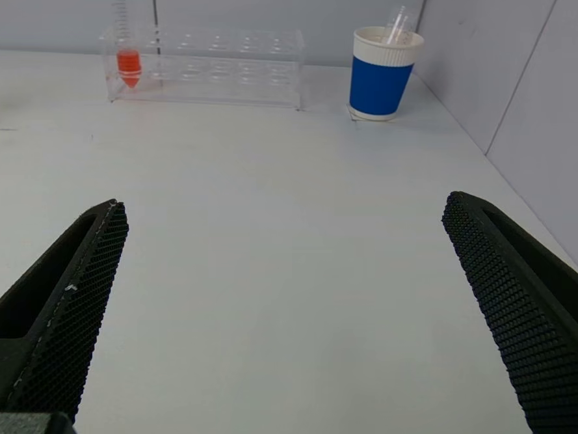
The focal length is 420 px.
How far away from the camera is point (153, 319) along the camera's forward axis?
0.26 m

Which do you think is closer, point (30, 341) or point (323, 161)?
point (30, 341)

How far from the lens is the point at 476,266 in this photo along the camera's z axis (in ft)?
0.37

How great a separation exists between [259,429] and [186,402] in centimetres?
4.0

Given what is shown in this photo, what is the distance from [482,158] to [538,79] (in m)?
0.09

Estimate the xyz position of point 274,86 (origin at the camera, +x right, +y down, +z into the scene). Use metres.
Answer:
(-0.019, -0.163, 0.537)

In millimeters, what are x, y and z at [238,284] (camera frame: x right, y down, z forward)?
(-35, 46, 289)

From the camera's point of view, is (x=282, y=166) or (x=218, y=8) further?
(x=218, y=8)

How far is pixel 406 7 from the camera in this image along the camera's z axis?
25.52 inches

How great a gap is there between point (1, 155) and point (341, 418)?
383mm

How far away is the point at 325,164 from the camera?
428mm

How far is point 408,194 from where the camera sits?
1.310ft

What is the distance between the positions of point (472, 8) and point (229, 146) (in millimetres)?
334

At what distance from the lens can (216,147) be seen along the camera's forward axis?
1.425 ft

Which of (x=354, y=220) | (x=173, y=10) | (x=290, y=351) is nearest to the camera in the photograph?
(x=290, y=351)

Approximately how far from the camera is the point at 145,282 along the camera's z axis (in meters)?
0.28

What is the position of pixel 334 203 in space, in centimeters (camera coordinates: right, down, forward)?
(3.9, -1.2, 37.6)

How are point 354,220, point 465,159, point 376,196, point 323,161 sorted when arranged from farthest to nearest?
point 465,159 → point 323,161 → point 376,196 → point 354,220

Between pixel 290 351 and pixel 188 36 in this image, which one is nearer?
pixel 290 351

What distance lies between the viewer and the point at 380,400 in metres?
0.23

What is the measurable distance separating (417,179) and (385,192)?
0.151 feet

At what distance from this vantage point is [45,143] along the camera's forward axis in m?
0.41

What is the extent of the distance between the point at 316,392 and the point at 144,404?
92 millimetres
